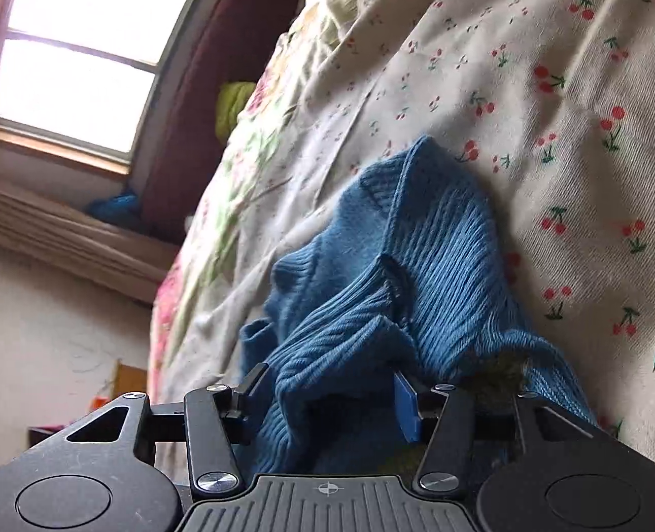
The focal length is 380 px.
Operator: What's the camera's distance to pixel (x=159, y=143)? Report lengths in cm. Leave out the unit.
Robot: 208.0
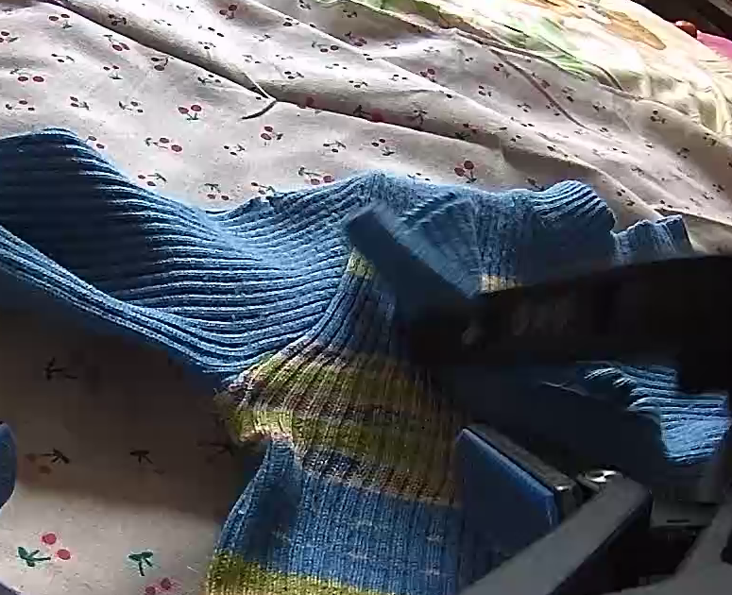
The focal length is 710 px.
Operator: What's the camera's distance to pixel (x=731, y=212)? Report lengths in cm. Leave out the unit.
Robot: 51.5
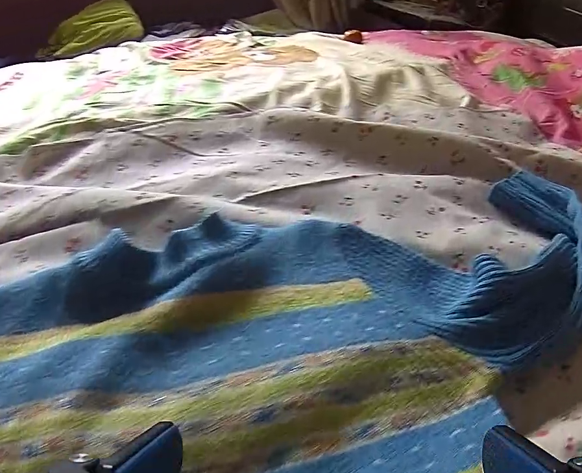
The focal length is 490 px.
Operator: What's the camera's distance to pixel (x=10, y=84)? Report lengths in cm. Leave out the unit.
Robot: 85.6
